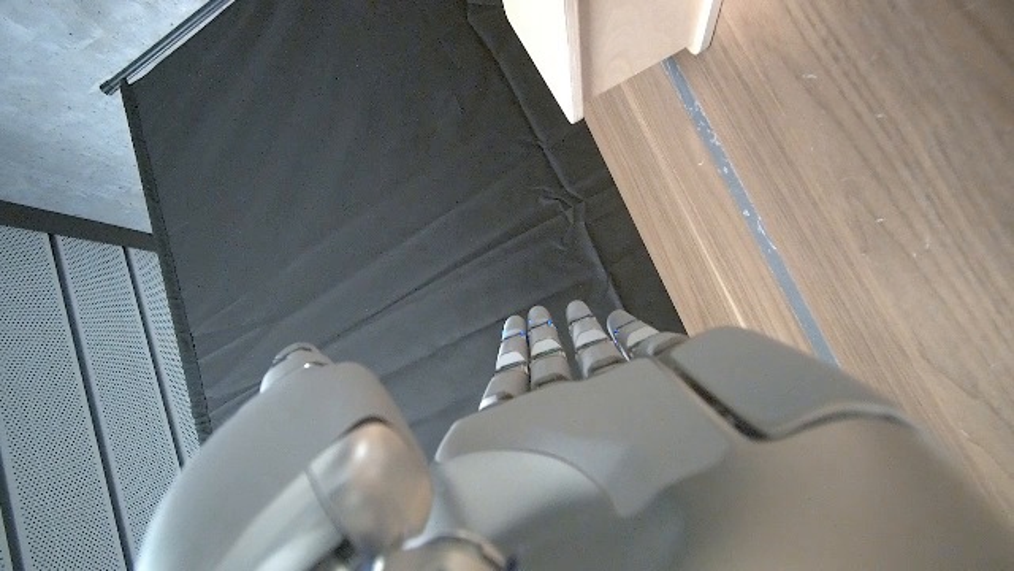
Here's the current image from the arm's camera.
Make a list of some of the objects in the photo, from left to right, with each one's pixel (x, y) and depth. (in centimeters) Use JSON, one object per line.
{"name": "gray perforated metal panel", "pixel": [133, 429], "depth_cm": 111.5}
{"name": "gray perforated metal panel", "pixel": [149, 281], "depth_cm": 133.3}
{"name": "black fabric curtain", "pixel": [379, 186], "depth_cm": 63.8}
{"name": "light wooden box", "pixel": [582, 49], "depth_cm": 22.9}

